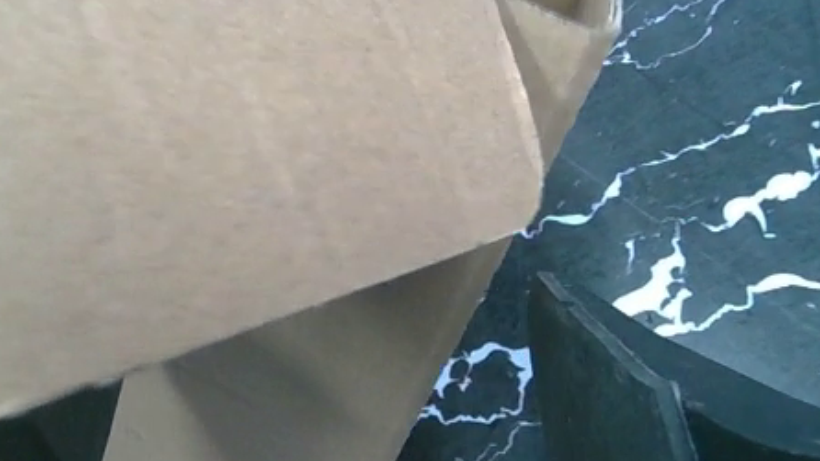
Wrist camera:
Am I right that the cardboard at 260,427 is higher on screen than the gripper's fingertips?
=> no
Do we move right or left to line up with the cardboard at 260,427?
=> left
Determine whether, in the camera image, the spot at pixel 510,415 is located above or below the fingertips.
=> below
